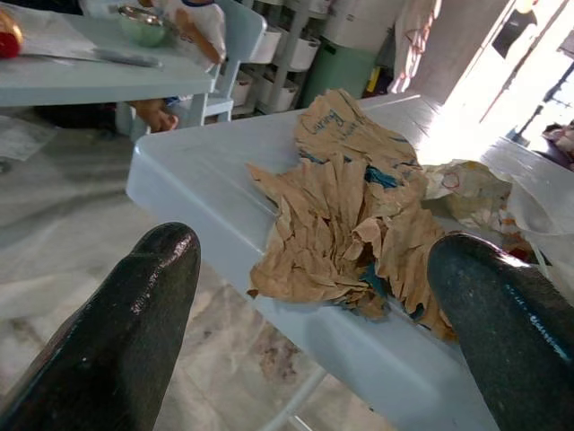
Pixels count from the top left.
From where the camera sits, does the crumpled brown paper near 345,229 lie nearer than point 188,264?
no
